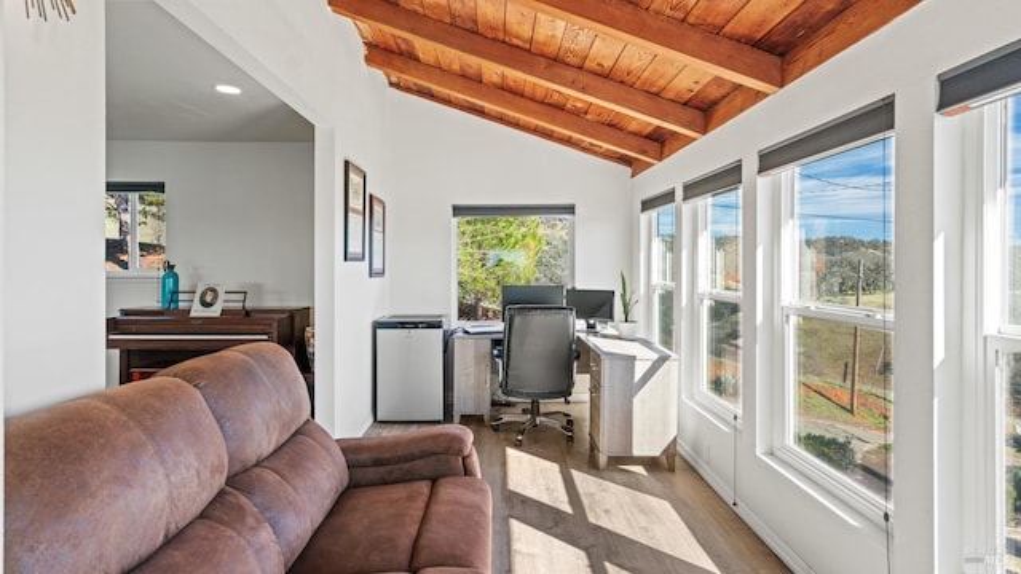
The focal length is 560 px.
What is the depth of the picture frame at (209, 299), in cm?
426.2
